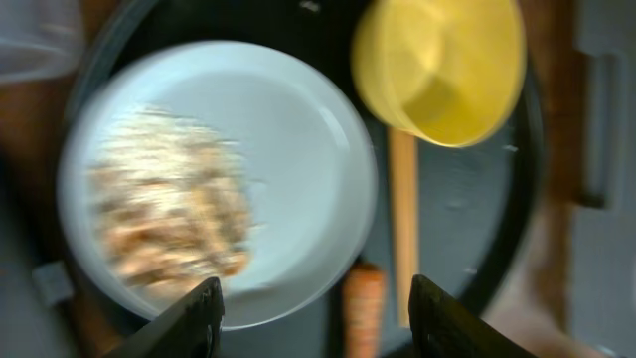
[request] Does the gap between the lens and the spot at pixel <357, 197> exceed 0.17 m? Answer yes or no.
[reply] yes
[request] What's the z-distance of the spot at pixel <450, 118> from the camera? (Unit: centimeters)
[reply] Approximately 23 cm.
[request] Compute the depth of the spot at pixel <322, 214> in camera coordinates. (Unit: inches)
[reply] I'd estimate 10 in.
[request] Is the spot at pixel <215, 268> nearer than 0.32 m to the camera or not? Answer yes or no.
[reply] yes
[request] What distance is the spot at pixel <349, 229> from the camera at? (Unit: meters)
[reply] It's 0.24 m away.
